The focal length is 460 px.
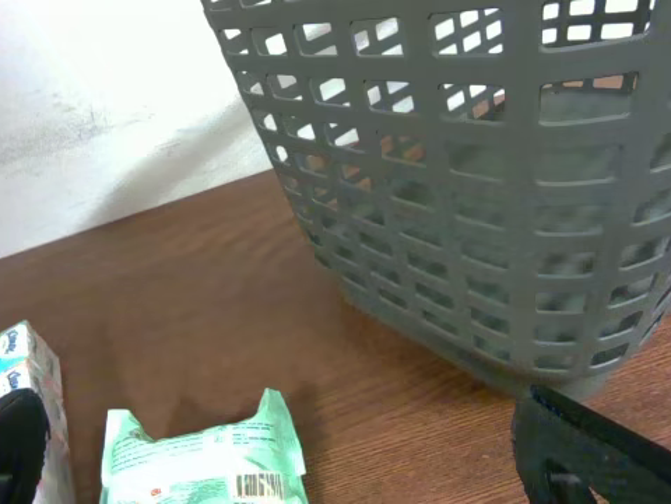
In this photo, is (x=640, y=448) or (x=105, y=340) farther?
(x=105, y=340)

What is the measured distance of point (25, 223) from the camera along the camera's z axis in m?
0.564

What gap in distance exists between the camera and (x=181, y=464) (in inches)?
8.86

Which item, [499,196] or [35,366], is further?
[35,366]

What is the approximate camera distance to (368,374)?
1.013 feet

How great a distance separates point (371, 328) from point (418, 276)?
11.2 centimetres

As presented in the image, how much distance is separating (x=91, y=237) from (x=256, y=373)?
1.229 feet

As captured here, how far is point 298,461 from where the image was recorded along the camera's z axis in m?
0.244

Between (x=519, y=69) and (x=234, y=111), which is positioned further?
(x=234, y=111)

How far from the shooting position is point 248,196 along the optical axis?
22.15 inches

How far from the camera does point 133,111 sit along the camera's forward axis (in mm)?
531

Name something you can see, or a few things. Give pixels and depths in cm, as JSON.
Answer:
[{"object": "mint-green packet", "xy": [200, 455], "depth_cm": 22.6}]

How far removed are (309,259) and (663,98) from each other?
1.059ft

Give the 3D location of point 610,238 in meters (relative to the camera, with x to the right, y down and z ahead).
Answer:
(0.096, -0.005, 0.167)

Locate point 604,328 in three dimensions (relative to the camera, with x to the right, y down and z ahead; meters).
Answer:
(0.122, 0.035, 0.218)

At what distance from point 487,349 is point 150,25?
0.484 m

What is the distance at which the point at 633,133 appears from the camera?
139 millimetres

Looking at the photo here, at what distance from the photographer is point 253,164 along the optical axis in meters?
0.608
